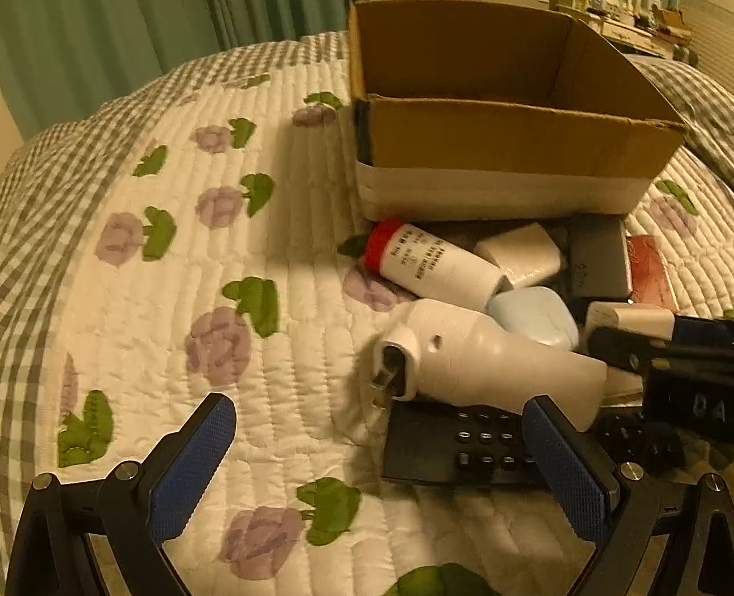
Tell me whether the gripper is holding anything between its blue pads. No, nothing is held.
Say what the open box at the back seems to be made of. The open box seems to be made of cardboard.
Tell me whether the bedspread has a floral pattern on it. Yes, the bedspread has purple flowers with green leaves on it.
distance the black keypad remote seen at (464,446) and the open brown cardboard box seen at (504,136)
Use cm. 14.5 cm.
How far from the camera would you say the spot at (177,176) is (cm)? 24.3 cm.
